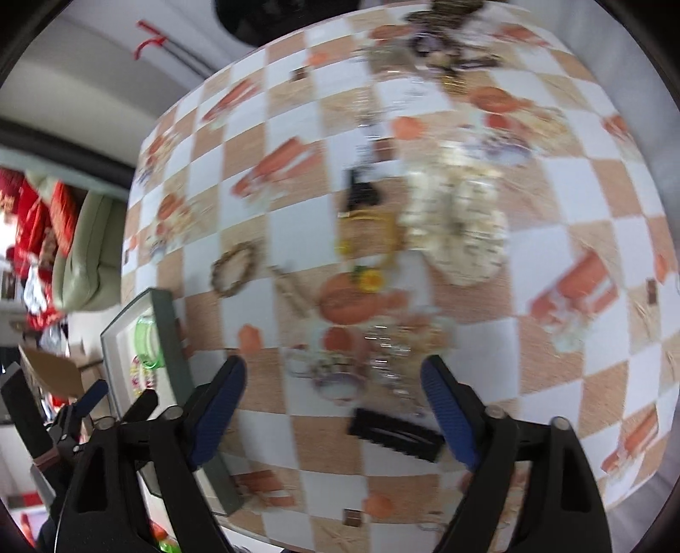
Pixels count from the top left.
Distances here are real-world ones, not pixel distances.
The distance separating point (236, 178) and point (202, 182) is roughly 64 millimetres.
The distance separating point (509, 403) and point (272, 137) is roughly 345 millimetres.
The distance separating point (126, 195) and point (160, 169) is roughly 726 millimetres.
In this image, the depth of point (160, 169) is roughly 334 millimetres.
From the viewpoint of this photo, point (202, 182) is 287 millimetres away.
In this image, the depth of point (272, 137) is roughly 252 millimetres.
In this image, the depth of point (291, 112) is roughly 247 millimetres.
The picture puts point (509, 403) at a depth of 157 millimetres.
